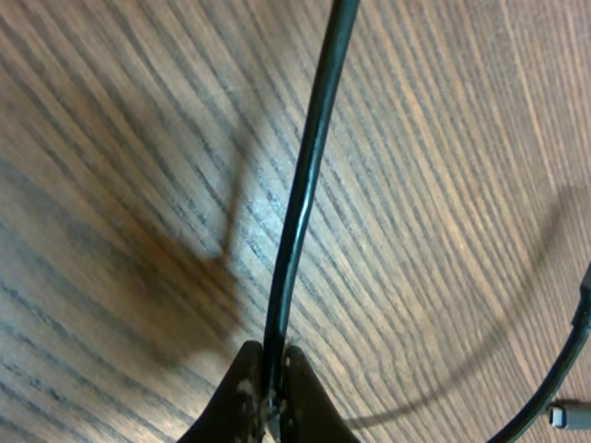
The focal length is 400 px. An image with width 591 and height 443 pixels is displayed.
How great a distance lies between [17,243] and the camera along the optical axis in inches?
3.39

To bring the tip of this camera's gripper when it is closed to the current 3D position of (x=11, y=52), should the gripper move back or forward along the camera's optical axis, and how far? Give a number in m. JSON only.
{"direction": "back", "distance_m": 0.018}

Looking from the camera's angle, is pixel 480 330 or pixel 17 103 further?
pixel 480 330

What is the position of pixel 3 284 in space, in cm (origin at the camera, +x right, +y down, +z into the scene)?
(-6.6, 1.4, 8.7)

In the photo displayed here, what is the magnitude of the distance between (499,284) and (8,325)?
16.5 centimetres

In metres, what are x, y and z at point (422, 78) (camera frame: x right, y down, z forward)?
(0.038, -0.043, 0.120)

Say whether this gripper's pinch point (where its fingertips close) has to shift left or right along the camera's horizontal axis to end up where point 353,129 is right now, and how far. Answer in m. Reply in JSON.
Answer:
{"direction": "right", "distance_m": 0.022}

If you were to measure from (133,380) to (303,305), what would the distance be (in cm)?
5.3

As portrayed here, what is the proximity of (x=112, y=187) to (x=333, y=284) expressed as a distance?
7.1cm

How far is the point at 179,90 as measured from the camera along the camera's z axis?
9.2 centimetres

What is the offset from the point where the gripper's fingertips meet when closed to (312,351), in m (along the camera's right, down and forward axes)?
(0.010, 0.008, 0.035)

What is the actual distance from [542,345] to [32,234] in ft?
0.682

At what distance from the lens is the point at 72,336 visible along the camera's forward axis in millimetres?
97

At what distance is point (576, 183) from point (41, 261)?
191 millimetres

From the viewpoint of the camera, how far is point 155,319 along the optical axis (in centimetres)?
10.4

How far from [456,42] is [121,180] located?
10.4cm

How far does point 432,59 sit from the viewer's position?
0.394 feet

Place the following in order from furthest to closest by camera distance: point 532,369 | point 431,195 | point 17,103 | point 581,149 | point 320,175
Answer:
point 532,369 > point 581,149 > point 431,195 > point 320,175 > point 17,103

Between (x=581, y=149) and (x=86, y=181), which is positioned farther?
(x=581, y=149)

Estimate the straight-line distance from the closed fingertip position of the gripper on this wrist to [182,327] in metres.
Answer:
0.029

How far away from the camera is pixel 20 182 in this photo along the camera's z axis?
0.083m

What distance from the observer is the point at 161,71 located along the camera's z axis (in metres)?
0.090

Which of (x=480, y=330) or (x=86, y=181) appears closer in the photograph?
(x=86, y=181)

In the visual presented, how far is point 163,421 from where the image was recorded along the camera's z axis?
0.114 meters

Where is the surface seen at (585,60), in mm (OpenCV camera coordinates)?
(105, -58, 148)

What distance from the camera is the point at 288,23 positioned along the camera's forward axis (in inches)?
3.90

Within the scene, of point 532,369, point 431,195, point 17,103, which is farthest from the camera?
point 532,369
